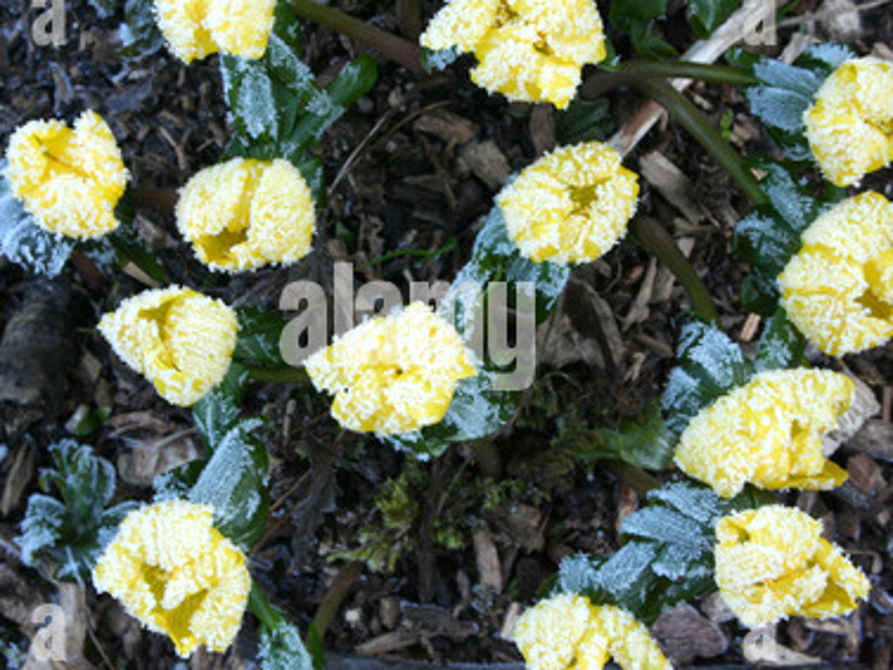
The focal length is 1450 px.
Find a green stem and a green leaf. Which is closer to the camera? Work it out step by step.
Green stem: pixel (664, 72), depth ~ 22.9 cm
Green leaf: pixel (72, 512), depth ~ 25.2 cm
Comparison: 22.9 < 25.2
Closer: green stem
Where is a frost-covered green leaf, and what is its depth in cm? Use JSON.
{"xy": [654, 552], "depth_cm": 21.3}
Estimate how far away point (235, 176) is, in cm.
20.9
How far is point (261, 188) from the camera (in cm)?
20.7
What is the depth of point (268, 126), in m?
0.22
